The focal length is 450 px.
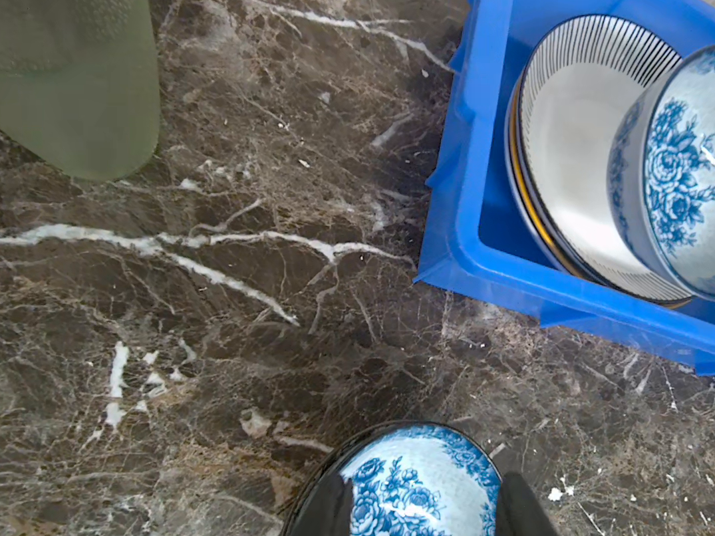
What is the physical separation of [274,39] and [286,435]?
9.49 inches

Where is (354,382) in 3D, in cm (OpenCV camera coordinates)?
(0.0, 6.5, 27.9)

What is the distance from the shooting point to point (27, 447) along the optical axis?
241 millimetres

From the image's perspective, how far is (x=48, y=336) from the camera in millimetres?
251

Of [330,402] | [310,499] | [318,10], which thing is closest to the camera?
[310,499]

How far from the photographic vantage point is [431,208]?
0.303 m

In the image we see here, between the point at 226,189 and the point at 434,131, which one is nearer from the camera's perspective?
the point at 226,189

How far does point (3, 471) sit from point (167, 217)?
0.439 ft

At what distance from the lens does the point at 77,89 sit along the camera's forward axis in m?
0.179

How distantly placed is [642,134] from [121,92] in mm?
233

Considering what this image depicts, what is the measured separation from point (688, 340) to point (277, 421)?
0.778ft

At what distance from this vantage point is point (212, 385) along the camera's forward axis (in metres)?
0.263

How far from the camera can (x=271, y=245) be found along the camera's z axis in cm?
28.5

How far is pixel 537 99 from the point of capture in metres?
0.301

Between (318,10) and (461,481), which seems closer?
(461,481)

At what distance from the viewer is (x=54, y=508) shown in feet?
0.781

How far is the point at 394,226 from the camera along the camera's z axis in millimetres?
306

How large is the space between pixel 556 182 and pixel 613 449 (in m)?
0.188

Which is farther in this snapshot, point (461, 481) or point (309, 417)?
point (309, 417)

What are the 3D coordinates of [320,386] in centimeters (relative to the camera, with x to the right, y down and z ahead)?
(-2.0, 6.5, 27.5)

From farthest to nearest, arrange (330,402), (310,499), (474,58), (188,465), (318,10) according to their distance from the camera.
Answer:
(318,10) → (330,402) → (188,465) → (474,58) → (310,499)

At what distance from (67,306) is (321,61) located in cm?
20.8

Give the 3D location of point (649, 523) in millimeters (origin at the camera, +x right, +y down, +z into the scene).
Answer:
(213, 174, 305)
